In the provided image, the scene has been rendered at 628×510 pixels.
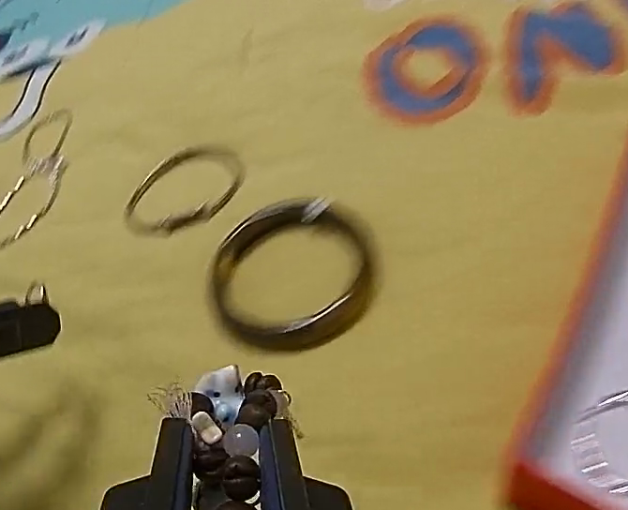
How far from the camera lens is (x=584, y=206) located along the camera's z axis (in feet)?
0.839

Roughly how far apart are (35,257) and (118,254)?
0.062m

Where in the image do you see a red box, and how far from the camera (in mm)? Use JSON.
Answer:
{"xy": [568, 398], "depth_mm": 197}

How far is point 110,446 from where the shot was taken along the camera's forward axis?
218mm

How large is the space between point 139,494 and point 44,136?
1.314 feet

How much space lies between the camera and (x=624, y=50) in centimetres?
32.0

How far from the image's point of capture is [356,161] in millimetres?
306

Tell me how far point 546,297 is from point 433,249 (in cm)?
5.6

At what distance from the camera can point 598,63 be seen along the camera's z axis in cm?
31.8

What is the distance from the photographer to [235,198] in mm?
307

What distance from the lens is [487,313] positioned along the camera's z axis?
229mm

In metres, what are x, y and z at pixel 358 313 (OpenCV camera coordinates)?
(0.019, 0.024, 0.241)

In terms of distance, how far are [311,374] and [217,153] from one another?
0.543 ft

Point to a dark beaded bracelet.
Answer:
[235, 464]

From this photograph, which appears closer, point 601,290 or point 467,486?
point 467,486

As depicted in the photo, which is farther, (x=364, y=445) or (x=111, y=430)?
(x=111, y=430)

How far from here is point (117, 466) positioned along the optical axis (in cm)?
21.1

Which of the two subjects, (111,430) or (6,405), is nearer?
(111,430)

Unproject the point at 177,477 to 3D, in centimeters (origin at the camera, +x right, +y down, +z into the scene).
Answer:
(-2.2, 3.7, 8.8)
